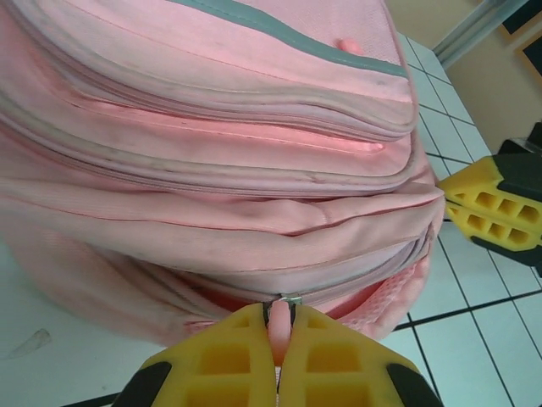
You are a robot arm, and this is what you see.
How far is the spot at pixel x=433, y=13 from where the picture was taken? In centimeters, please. About 65.6 centimeters.
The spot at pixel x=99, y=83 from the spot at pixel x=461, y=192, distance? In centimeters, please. About 21.3 centimeters.
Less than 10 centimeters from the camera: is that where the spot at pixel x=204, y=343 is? Yes.
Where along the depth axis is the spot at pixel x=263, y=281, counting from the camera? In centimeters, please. About 10.3 centimeters.
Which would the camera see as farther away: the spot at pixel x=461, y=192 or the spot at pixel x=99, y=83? The spot at pixel x=461, y=192.
